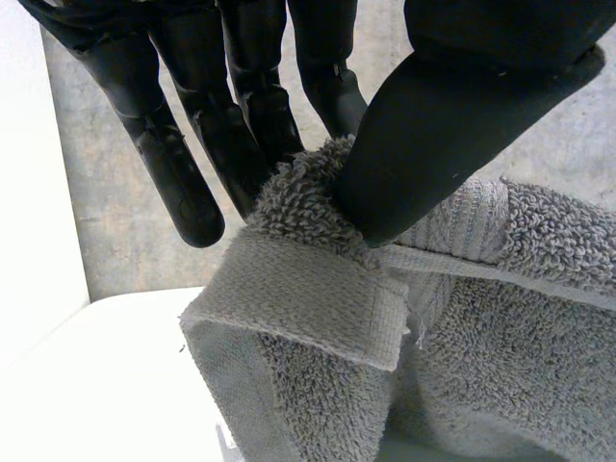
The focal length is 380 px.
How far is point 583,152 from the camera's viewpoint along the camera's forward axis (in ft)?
2.344

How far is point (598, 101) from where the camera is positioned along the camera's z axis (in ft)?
2.301

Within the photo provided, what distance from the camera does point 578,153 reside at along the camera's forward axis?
0.713 metres

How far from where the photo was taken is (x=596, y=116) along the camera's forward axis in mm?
706

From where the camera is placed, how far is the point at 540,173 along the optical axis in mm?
712

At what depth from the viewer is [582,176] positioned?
723mm

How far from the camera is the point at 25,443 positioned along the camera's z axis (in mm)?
402

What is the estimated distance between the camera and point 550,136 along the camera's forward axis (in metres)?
0.698
